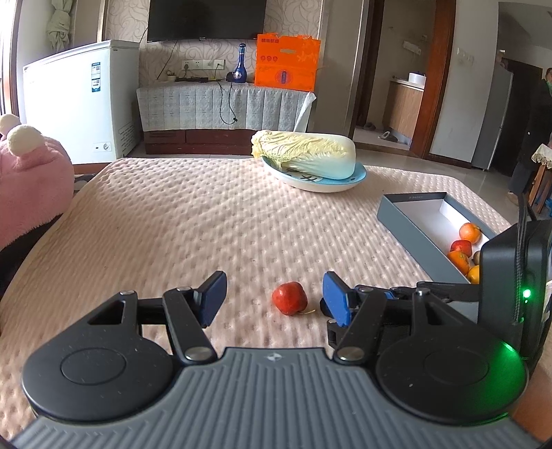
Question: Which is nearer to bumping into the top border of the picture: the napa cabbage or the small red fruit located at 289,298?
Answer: the napa cabbage

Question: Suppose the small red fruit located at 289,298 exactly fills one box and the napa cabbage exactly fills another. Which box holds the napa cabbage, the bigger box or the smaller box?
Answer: the bigger box

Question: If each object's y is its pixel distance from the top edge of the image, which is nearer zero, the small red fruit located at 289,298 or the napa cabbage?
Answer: the napa cabbage

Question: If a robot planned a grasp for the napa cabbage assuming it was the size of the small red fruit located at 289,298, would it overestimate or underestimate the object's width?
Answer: underestimate

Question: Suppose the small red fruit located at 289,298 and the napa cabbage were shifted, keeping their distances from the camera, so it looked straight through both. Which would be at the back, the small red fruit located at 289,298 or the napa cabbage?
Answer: the napa cabbage

